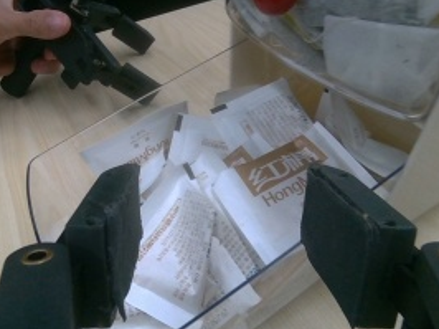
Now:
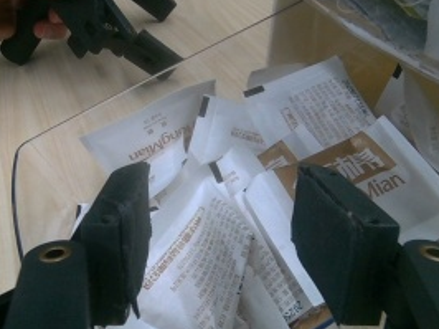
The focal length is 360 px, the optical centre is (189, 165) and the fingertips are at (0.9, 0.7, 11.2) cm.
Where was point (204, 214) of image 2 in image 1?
[181, 203]
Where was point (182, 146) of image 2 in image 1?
[162, 156]
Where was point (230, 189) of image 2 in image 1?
[201, 184]
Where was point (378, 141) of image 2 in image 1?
[314, 141]
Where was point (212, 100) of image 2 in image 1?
[185, 117]
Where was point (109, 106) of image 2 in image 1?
[99, 128]
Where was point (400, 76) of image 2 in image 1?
[328, 92]
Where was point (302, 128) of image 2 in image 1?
[257, 135]
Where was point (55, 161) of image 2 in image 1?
[55, 177]
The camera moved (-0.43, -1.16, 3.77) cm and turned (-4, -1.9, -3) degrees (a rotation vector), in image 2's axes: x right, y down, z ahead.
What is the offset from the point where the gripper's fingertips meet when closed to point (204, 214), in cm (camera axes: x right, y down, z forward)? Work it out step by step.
Same point in image 1: (181, 203)
Lens distortion: small
With the camera's turn undone = (181, 203) rotated by (4, 1.9, 3) degrees = (192, 178)
Disparity in y = 178 − 214 = -36 px
Pixels from centre = 178 − 165 = 13 px
Depth = (focal length × move down − pixels from centre × move ahead) ÷ disparity = (360 × (-1.16) − 13 × 3.77) ÷ (-36) = (-417.6 − 49.01) ÷ (-36) = -466.61 ÷ (-36) = 13.0 cm
Right of the camera = (x − centre x) × depth ÷ focal length = (204 − 189) × 13.0 ÷ 360 = 0.5 cm
Down from the camera = (y − centre y) × depth ÷ focal length = (214 − 165) × 13.0 ÷ 360 = 1.8 cm
Offset = (right, down, depth) − fingertips = (0.5, 1.8, 13.0) − (0.9, 0.7, 11.2) = (-0.4, 1.1, 1.8) cm
Between the fingers? maybe
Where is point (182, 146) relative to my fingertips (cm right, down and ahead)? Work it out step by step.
Same point in image 1: (162, 156)
Lens distortion: small
With the camera's turn undone = (162, 156) rotated by (4, 1.9, 3) degrees = (175, 130)
Disparity in y = 130 − 146 = -16 px
Pixels from centre = 130 − 165 = -35 px
Depth = (focal length × move down − pixels from centre × move ahead) ÷ disparity = (360 × (-1.16) − (-35) × 3.77) ÷ (-16) = (-417.6 − (-131.95)) ÷ (-16) = -285.65 ÷ (-16) = 17.9 cm
Right of the camera = (x − centre x) × depth ÷ focal length = (182 − 189) × 17.9 ÷ 360 = -0.3 cm
Down from the camera = (y − centre y) × depth ÷ focal length = (146 − 165) × 17.9 ÷ 360 = -0.9 cm
Offset = (right, down, depth) − fingertips = (-0.3, -0.9, 17.9) − (0.9, 0.7, 11.2) = (-1.2, -1.6, 6.7) cm
Between the fingers? no
